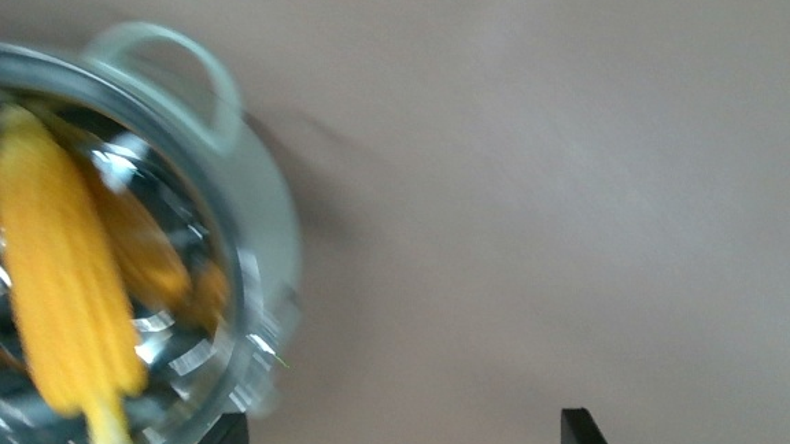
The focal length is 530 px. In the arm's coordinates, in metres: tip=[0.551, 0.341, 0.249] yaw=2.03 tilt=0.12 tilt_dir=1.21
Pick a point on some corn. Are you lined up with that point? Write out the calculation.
Corn: pixel (62, 285)
Spot straight below the gripper: (397, 235)
Error right in the image: about -0.173 m
Error up in the image: about 0.007 m (as if seen from straight overhead; perspective puts the point's pixel below the landing spot)
Image right, in the arm's axes = (cos(yaw), sin(yaw)) = (cos(2.03), sin(2.03)) = (-0.443, 0.896)
Image up, in the arm's axes = (-sin(yaw), cos(yaw)) = (-0.896, -0.443)
Move = error right * image right + error up * image up = -0.173 * (-0.443, 0.896) + 0.007 * (-0.896, -0.443) = (0.070, -0.158) m
Target = tip + move = (0.551, 0.341) + (0.070, -0.158) = (0.621, 0.183) m
Distance to move = sqrt(0.070^2 + (-0.158)^2) = 0.173 m
Lined up (within 0.02 m)? 0.173 >= 0.02, so no
